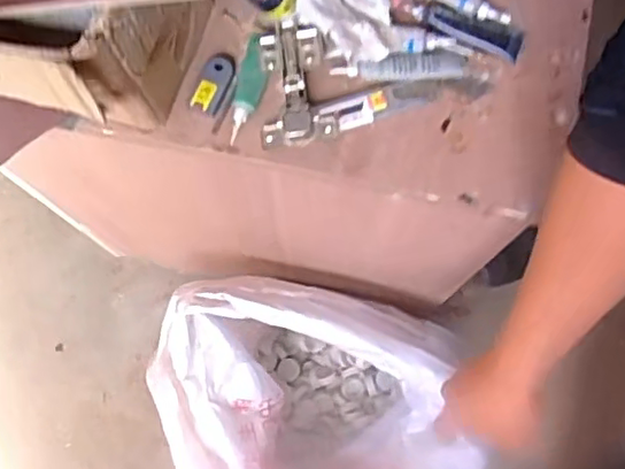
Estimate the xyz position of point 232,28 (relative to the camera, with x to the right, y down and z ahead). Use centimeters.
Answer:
(-6.7, -17.3, 57.3)

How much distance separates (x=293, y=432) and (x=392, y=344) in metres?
0.33

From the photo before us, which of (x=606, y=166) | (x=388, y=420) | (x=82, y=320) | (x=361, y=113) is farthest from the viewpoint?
(x=82, y=320)

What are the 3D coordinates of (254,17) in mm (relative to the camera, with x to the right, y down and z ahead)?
(-48, -178, 560)

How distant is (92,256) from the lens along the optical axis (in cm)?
138.4

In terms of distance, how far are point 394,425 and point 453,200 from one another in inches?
22.28

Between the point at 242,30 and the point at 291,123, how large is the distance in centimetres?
10.4

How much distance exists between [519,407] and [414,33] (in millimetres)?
298

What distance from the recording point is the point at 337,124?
0.54m

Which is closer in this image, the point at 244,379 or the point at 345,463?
the point at 244,379

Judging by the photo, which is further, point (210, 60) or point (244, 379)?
point (244, 379)

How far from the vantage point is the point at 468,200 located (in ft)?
1.76

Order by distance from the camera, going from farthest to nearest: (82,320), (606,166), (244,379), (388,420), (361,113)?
(82,320), (388,420), (244,379), (361,113), (606,166)

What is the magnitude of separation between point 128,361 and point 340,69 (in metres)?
1.04

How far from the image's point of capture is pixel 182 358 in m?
0.94

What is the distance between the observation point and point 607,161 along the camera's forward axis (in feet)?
1.23

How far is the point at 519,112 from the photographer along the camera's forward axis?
54.9cm

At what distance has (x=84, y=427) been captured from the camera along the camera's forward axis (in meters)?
1.31

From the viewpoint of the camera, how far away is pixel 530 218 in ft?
1.75

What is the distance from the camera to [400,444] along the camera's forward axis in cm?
99.3

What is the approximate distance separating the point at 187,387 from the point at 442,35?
1.997 feet

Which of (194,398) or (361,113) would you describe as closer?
(361,113)

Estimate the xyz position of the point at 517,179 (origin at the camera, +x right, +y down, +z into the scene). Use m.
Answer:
(0.161, -0.043, 0.540)
